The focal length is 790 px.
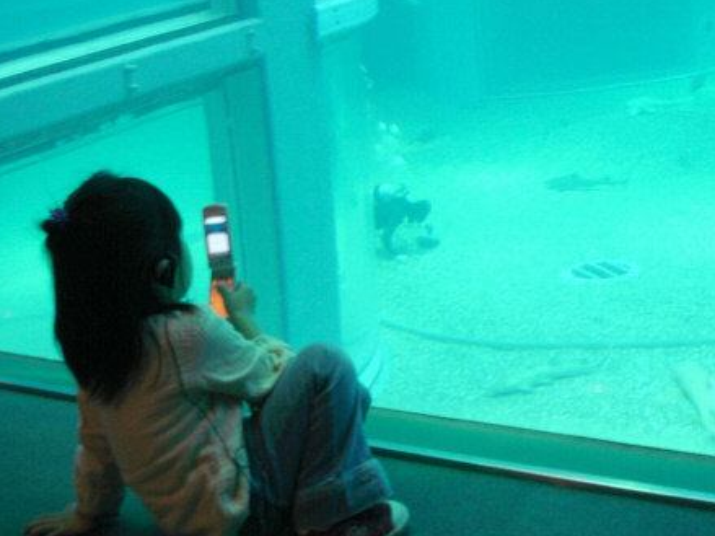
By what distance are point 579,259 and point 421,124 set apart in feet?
32.6

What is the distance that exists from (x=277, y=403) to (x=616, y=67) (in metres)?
24.6

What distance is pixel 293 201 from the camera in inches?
155

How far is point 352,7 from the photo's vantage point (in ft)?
14.3

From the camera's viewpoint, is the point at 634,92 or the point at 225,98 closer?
the point at 225,98

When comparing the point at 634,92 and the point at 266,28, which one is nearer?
the point at 266,28

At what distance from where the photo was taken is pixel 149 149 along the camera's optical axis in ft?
12.2

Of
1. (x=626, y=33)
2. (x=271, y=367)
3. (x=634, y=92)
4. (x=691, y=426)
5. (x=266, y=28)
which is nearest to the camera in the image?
(x=271, y=367)

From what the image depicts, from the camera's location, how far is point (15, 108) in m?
2.32

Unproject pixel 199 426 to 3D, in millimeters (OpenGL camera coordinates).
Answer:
(-246, -247, -1250)

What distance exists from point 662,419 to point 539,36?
20941 millimetres

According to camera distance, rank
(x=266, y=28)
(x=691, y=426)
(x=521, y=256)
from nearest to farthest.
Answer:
1. (x=266, y=28)
2. (x=691, y=426)
3. (x=521, y=256)

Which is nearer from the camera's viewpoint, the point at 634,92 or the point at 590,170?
the point at 590,170

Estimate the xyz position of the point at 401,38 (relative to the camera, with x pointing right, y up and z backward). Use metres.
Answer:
(1.06, 5.48, -18.79)

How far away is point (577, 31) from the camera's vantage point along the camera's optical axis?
23.4 metres

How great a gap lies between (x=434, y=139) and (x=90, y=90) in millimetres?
14951

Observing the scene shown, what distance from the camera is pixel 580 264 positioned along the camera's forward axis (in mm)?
8999

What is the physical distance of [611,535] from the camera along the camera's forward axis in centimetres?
138

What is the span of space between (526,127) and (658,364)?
10.8m

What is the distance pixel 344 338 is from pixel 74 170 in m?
2.12

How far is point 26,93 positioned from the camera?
2371mm

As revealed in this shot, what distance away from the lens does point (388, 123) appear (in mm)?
18606

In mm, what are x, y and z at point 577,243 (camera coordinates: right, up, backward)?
(2829, 315, -9995)
